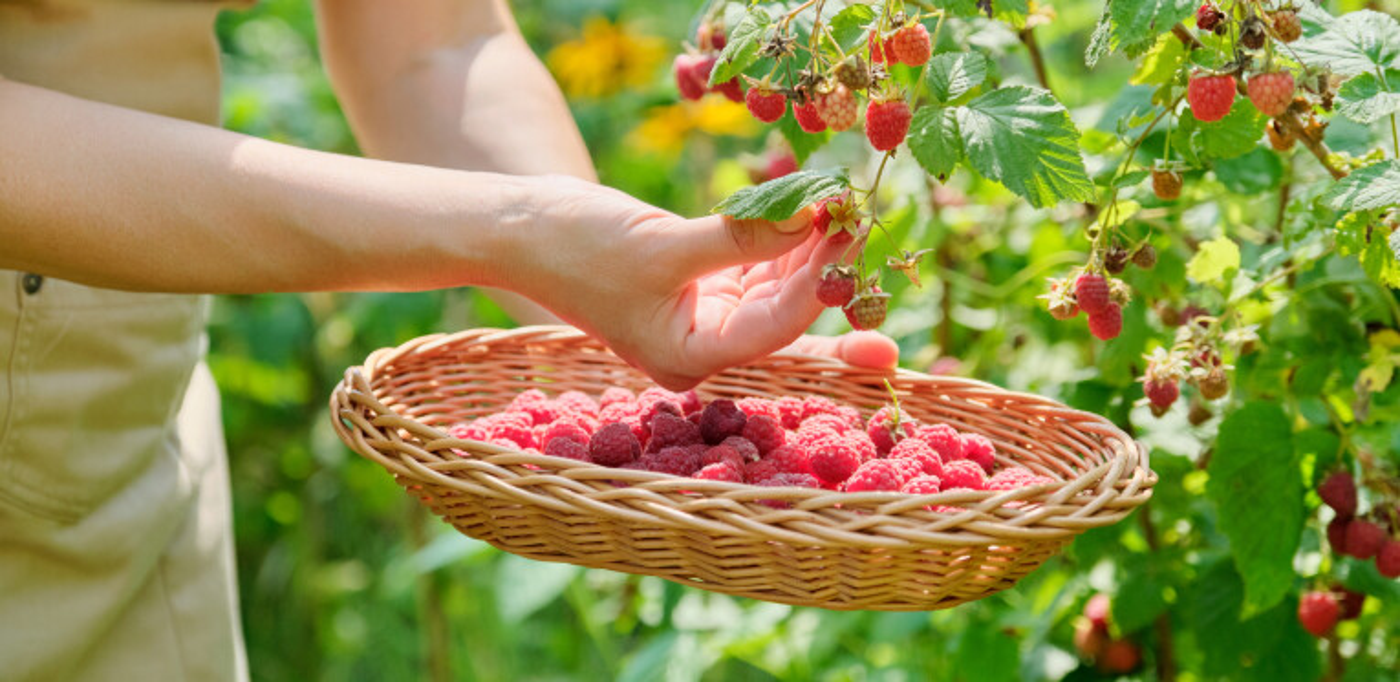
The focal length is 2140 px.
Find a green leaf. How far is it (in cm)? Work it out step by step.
Position in the image: (1258, 500)
Edge pixels: (1250, 403), (1267, 609)
Apparent size = √((1267 − 1250)² + (609 − 403)²) = 207 px
Physical size ≈ 8.9 cm
Distance = focal length × physical size ÷ apparent size = 2140 × 8.9 ÷ 207 = 92.0 cm
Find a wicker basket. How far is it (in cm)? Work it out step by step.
Position in the image: (734, 511)
Edge pixels: (339, 430), (1130, 511)
Apparent size = √((1130 − 339)² + (511 − 430)²) = 795 px
Physical size ≈ 30.2 cm
Distance = focal length × physical size ÷ apparent size = 2140 × 30.2 ÷ 795 = 81.3 cm
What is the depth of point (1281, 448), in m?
0.919
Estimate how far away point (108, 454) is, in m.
0.992
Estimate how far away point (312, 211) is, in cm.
82.7
